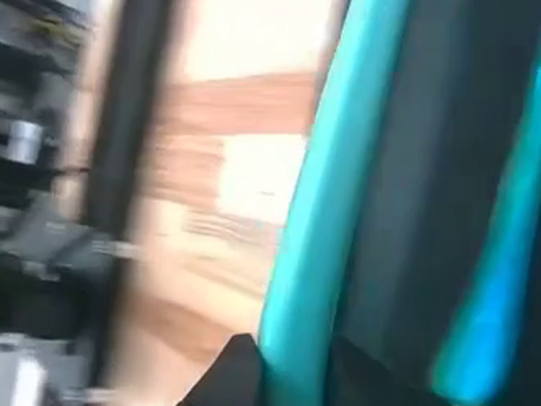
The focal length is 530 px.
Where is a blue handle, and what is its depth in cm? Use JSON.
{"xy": [303, 294], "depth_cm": 8.6}
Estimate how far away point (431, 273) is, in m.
0.185
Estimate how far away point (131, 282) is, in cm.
37.2
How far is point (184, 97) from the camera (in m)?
0.350
